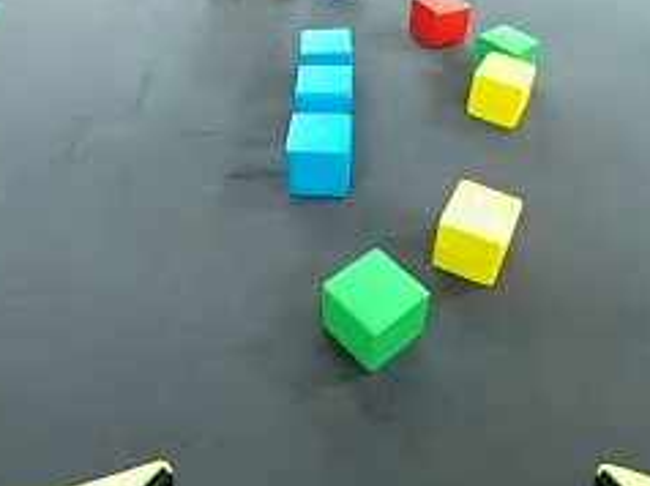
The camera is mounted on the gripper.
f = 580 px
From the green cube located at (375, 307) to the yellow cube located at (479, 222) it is 6.3 cm.
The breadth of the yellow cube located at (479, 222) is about 3.1 cm.
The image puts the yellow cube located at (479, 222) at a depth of 24.6 cm.
